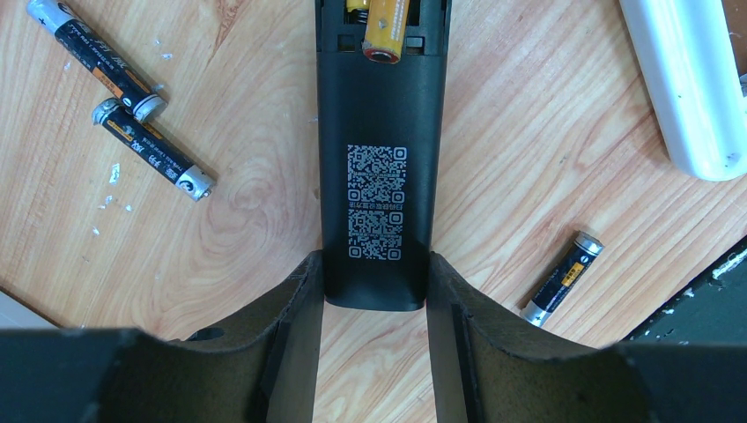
(1) What's the along-axis gap between the gripper tips and the orange battery seen at (388, 35)?
Solution: About 1.8 centimeters.
(2) Which side of the fingers is the orange battery seen at (388, 35) on, and how far over?
Solution: Close to 0.3 centimeters right.
